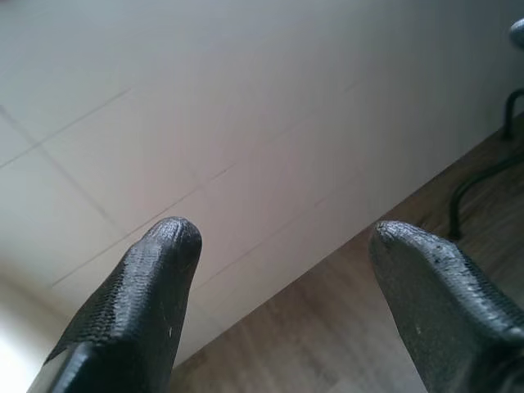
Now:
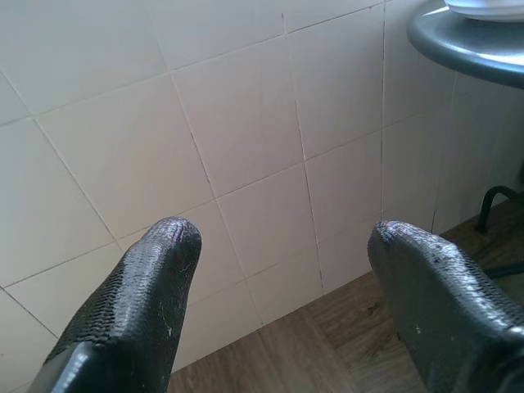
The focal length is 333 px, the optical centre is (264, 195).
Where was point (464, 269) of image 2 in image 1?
on the gripper
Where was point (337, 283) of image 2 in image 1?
[385, 209]
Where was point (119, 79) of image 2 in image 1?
[197, 38]
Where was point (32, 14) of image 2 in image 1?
out of view
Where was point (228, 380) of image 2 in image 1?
[308, 301]
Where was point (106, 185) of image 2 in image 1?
[195, 130]
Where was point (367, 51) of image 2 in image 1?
out of view
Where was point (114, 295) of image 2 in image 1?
on the gripper
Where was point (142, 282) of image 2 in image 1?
on the gripper
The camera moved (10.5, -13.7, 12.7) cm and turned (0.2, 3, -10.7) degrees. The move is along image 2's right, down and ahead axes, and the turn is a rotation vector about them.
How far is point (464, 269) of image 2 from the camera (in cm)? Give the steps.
Match in image 1: it moves with the camera, so can't triangulate
Depth by eye: about 6.6 cm
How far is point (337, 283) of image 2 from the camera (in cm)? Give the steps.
Match in image 1: (385, 209)
Lens distortion: small
With the camera's turn undone = (385, 209) rotated by (-0.2, -3, 10.7) degrees = (361, 230)
Disparity in y = 230 - 283 = -53 px
Pixels from centre = 230 - 195 = 35 px
Depth = (focal length * move down - pixels from centre * move ahead) / disparity = (333 * (-13.7) - 35 * 12.7) / (-53) = (-4562.1 - 444.5) / (-53) = -5006.6 / (-53) = 94.5 cm
